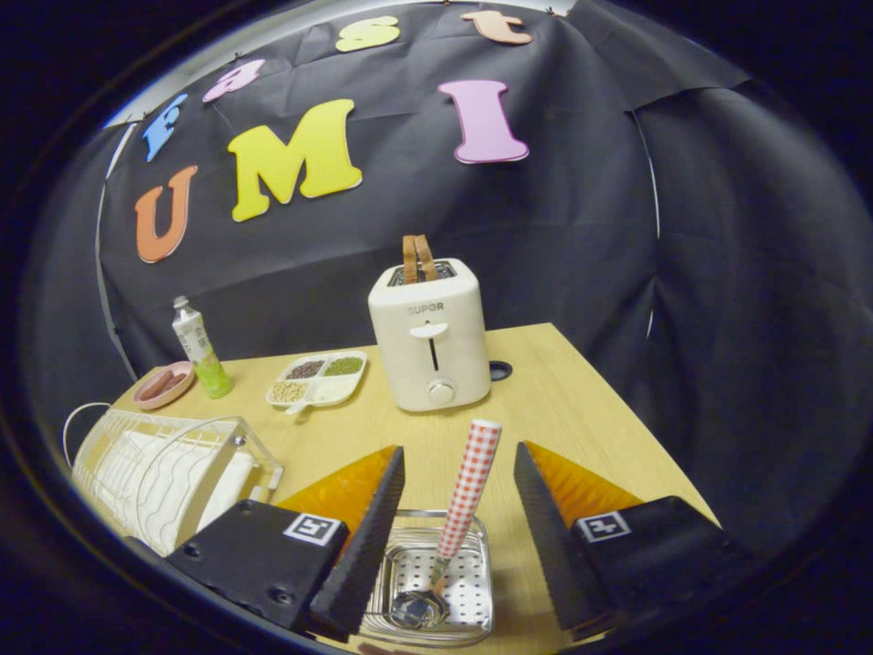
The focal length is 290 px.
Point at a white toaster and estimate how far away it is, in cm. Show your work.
Position in the image: (426, 312)
Opposite edges: (377, 344), (484, 326)
Span in pixels = √((484 - 377)² + (344 - 326)²) = 109 px
Actual span ≈ 11.4 cm
Depth = focal length · actual span / span in pixels = 290 · 11.4 / 109 = 30.3 cm
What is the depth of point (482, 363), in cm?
33.4
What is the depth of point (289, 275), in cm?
56.3
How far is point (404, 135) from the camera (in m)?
0.467
